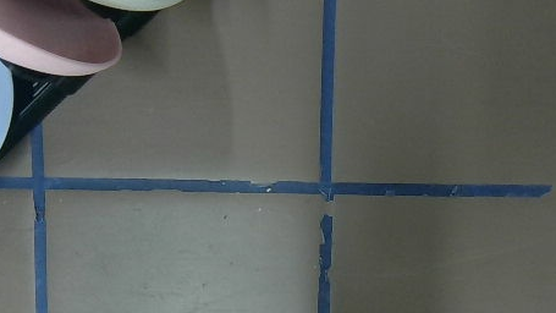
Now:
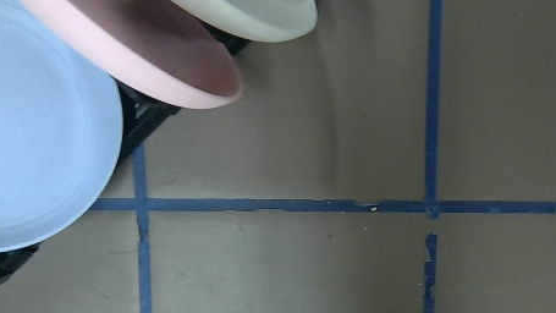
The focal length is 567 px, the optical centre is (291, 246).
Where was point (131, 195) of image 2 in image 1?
[28, 173]
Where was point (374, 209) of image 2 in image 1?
[269, 190]
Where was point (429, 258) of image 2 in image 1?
[324, 240]
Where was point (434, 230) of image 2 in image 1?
[329, 212]
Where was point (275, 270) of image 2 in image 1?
[170, 251]
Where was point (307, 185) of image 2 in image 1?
[201, 166]
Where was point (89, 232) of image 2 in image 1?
out of view
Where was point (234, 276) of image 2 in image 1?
[128, 256]
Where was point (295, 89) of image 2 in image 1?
[189, 71]
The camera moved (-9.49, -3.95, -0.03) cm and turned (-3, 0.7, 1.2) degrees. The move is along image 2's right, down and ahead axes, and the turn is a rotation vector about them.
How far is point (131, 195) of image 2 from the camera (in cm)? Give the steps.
Match in image 1: (28, 173)
Lens distortion: small
Corrected for the turn = (28, 173) rotated by (3, -0.7, -1.2) degrees = (16, 148)
Shift in x = 16 − 131 = -115 px
Pixels from centre = 16 − 291 = -275 px
Depth = (focal length × move right − pixels from centre × move ahead) ÷ shift = (567 × (-9.49) − (-275) × (-0.03)) ÷ (-115) = (-5380.83 − 8.25) ÷ (-115) = -5389.08 ÷ (-115) = 46.9 cm
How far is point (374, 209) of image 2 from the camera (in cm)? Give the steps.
Match in image 1: (269, 190)
Lens distortion: small
Corrected for the turn = (269, 190) rotated by (3, -0.7, -1.2) degrees = (260, 160)
Shift in x = 260 − 374 = -114 px
Pixels from centre = 260 − 291 = -31 px
Depth = (focal length × move right − pixels from centre × move ahead) ÷ shift = (567 × (-9.49) − (-31) × (-0.03)) ÷ (-114) = (-5380.83 − 0.93) ÷ (-114) = -5381.76 ÷ (-114) = 47.2 cm
